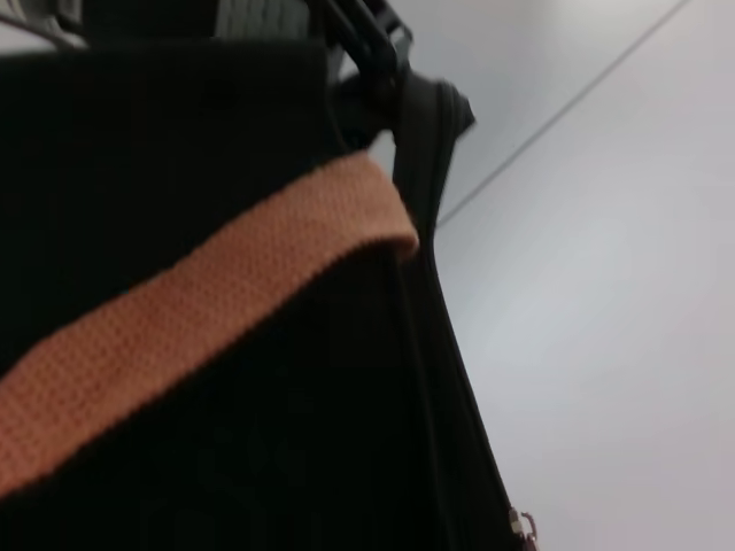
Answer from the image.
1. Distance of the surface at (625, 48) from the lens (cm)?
Around 70.6 centimeters
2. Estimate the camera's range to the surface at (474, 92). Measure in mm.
Around 739 millimeters
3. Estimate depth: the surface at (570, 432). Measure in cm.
Around 50.6 centimeters
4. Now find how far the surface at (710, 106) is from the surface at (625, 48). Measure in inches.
Around 4.7 inches
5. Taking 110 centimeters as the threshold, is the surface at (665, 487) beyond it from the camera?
Nope
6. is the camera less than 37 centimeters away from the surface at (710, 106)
Nope
